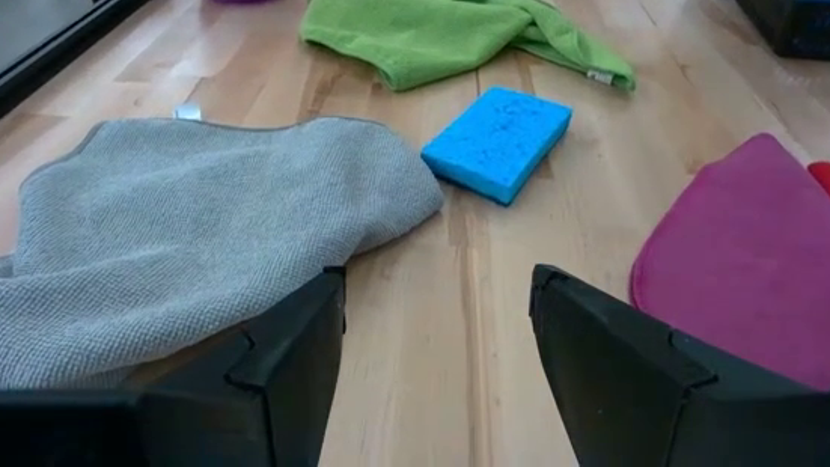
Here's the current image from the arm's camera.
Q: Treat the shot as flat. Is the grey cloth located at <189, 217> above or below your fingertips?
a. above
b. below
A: a.
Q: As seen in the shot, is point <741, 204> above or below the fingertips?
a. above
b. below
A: a.
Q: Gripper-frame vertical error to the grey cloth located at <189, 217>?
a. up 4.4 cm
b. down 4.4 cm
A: b.
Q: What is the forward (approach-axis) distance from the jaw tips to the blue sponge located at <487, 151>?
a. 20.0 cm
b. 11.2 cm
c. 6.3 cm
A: a.
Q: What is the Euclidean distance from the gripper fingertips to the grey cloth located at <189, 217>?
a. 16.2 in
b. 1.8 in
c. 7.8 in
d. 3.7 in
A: c.
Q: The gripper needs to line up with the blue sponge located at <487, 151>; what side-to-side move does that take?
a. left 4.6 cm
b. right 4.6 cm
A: b.
